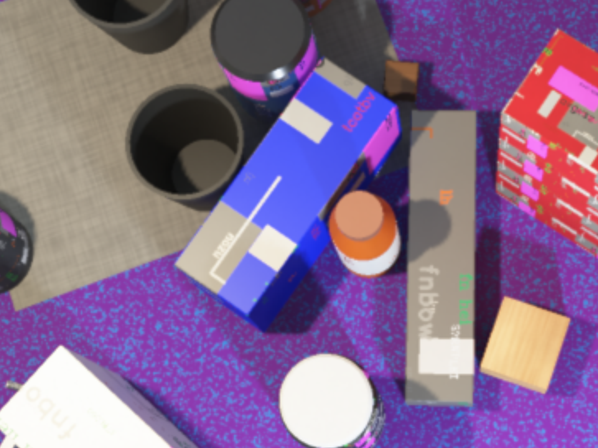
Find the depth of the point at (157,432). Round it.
I'd say 104 cm.

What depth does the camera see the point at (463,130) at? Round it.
119 cm from the camera.

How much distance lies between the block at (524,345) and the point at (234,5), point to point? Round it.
Close to 30 cm.

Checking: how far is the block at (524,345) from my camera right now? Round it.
116 cm, roughly.

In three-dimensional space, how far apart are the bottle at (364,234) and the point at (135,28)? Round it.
Approximately 21 cm.

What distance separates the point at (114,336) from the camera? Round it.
Close to 122 cm.

